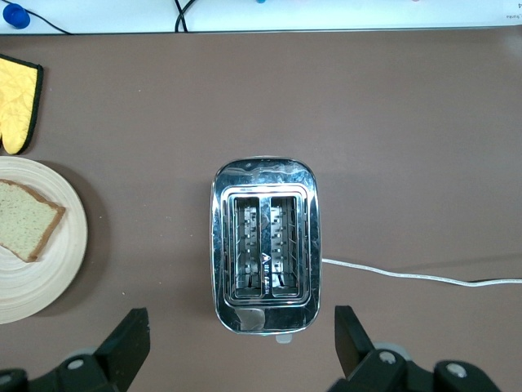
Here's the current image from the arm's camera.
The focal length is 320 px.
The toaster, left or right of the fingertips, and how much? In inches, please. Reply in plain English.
It comes to 0.7 inches right.
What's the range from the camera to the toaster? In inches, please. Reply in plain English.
It's 17.5 inches away.
